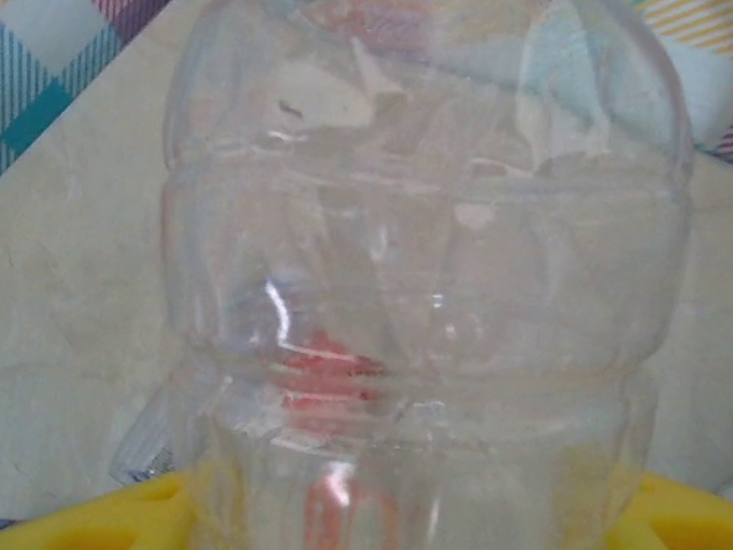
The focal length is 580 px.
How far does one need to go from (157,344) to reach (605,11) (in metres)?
0.42

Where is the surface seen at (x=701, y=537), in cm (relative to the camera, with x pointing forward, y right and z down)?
(6.9, 4.1, 3.2)

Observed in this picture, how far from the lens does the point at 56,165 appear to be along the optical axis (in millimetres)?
560

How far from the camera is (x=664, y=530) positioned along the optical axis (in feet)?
0.23

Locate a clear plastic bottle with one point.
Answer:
(425,212)

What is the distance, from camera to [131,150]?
0.55 metres

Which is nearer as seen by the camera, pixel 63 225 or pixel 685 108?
pixel 685 108

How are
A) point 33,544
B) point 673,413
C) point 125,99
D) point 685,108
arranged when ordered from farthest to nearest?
1. point 125,99
2. point 685,108
3. point 673,413
4. point 33,544

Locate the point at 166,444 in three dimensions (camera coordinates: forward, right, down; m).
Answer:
(0.423, -0.145, 0.124)

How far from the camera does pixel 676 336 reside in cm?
39.5

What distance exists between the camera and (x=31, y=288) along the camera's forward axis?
50.8 cm

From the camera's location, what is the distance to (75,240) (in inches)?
20.48

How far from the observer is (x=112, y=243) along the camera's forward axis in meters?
0.51

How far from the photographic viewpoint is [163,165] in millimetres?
536

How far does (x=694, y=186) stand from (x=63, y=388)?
0.52 meters

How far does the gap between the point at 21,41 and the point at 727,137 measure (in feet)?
2.16

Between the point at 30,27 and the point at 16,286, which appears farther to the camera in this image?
the point at 30,27

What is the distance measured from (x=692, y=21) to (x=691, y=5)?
1.3 cm
